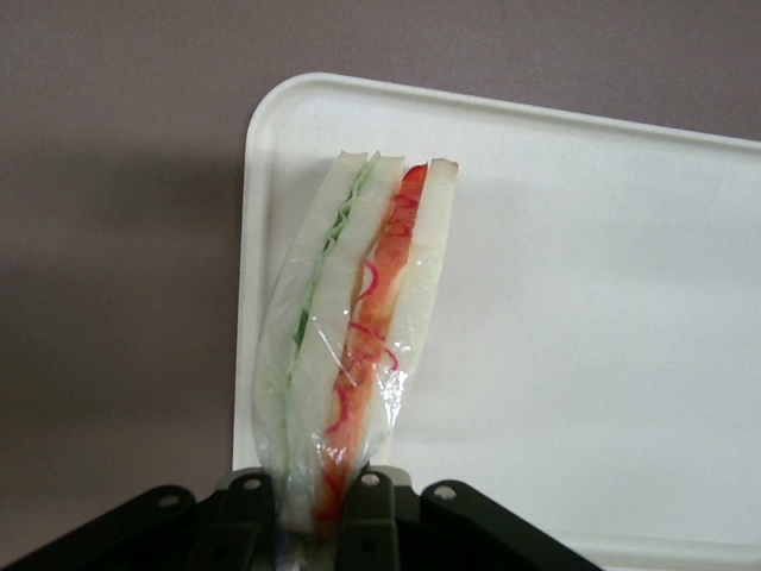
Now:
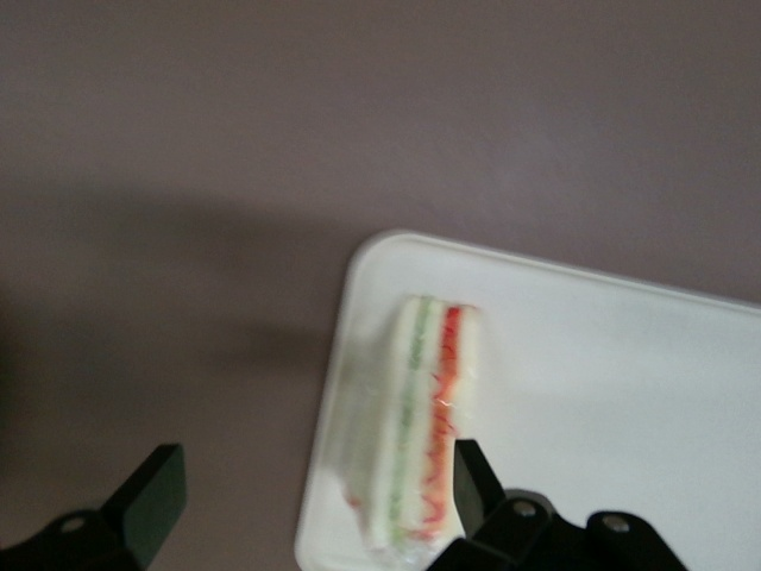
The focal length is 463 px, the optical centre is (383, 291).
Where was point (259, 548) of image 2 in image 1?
hidden
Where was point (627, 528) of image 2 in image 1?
on the gripper
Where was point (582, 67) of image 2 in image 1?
out of view
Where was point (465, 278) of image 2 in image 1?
[409, 138]
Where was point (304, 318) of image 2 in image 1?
[196, 211]
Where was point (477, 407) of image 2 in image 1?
[440, 316]
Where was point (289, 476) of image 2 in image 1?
[210, 419]
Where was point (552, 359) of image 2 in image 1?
[536, 245]
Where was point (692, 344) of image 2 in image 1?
[726, 211]
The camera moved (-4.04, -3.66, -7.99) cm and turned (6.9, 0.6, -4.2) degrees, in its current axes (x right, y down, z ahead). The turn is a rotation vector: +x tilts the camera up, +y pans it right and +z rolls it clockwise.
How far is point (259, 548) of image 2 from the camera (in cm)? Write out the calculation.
Same point in image 1: hidden, so can't triangulate
Depth by eye ≈ 34.2 cm
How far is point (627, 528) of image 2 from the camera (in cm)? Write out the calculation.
Same point in image 1: it moves with the camera, so can't triangulate
Depth by eye ≈ 9.5 cm
